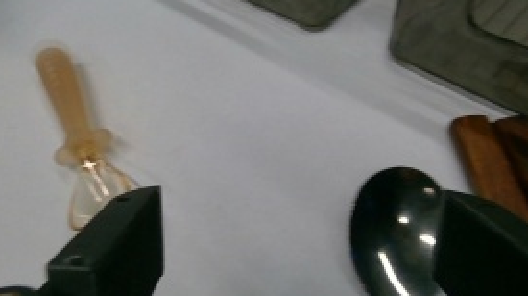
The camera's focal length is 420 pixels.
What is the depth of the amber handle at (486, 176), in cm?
16.0
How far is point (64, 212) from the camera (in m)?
0.18
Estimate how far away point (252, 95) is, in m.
0.20
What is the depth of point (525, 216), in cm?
14.4
